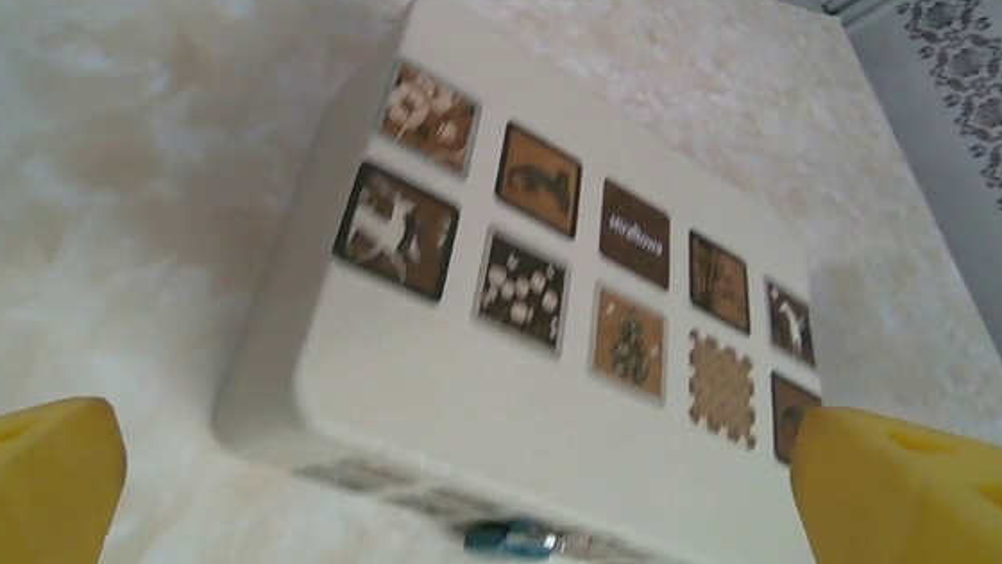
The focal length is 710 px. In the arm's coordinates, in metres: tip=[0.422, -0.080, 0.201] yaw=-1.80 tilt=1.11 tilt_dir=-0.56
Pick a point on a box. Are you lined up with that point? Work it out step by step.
Box: at (482, 393)
Going straight down, the gripper lands at: (133, 539)
Error right in the image ≈ 0.077 m
Error up in the image ≈ 0.041 m
Image right, in the arm's axes = (cos(yaw), sin(yaw)) = (cos(-1.80), sin(-1.80)) = (-0.227, -0.974)
Image up, in the arm's axes = (-sin(yaw), cos(yaw)) = (0.974, -0.227)
Move = error right × image right + error up × image up = 0.077 × (-0.227, -0.974) + 0.041 × (0.974, -0.227) = (0.022, -0.084) m
New position = tip + move = (0.422, -0.080) + (0.022, -0.084) = (0.444, -0.164) m
Distance to move = √(0.022² + (-0.084)²) = 0.087 m
Lined up (within 0.02 m)? 0.087 ≥ 0.02, so no
